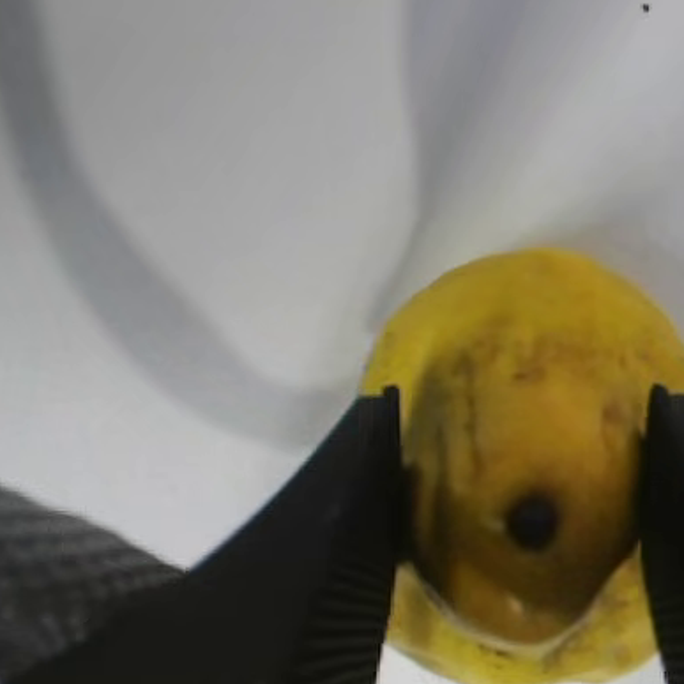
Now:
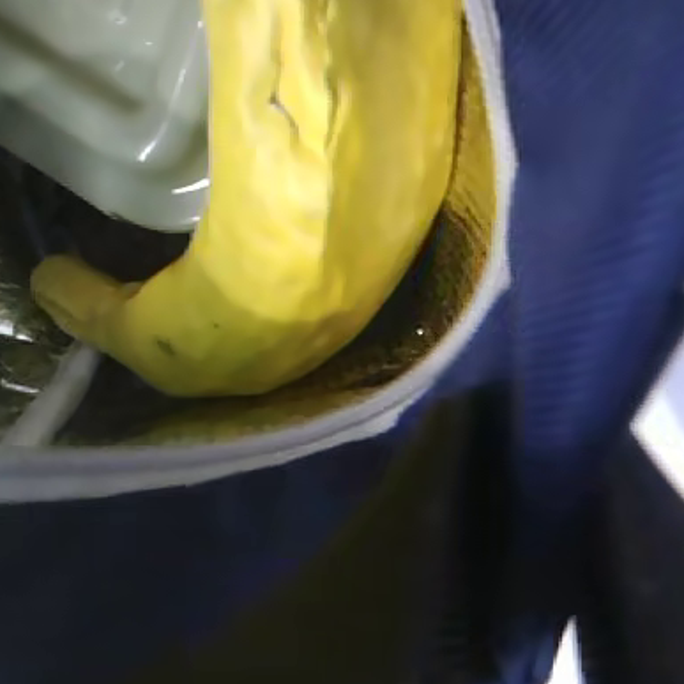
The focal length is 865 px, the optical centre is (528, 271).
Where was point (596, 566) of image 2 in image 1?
on the gripper
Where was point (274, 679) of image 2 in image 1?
on the gripper
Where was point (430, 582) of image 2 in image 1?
on the gripper
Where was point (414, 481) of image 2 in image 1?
on the gripper
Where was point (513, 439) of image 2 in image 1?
out of view
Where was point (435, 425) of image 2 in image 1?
on the gripper
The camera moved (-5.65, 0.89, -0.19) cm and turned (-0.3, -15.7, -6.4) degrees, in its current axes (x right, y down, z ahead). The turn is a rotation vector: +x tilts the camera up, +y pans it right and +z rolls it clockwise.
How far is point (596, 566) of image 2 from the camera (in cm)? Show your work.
Match in image 1: it moves with the camera, so can't triangulate
Depth by eye ~ 8.7 cm
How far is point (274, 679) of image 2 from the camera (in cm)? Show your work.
Match in image 1: it moves with the camera, so can't triangulate
Depth by eye ~ 6.1 cm
